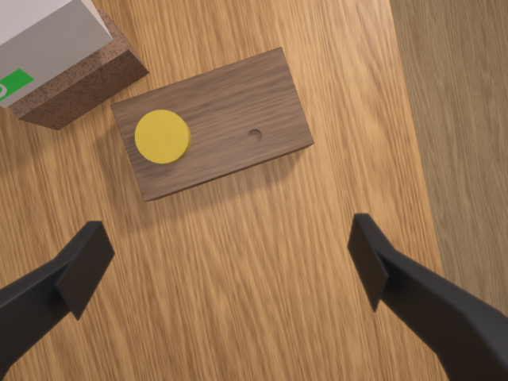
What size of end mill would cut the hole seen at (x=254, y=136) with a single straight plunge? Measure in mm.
10

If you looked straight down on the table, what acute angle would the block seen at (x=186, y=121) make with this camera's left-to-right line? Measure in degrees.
19

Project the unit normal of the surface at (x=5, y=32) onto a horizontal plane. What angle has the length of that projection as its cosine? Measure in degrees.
69

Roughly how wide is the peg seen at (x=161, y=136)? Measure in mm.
36

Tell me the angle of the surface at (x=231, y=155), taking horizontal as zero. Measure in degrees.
0

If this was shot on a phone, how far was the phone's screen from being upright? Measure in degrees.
88

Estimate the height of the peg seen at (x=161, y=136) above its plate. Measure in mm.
8

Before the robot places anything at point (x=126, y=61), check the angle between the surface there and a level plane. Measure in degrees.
90

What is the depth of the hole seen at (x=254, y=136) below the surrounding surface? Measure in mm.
3

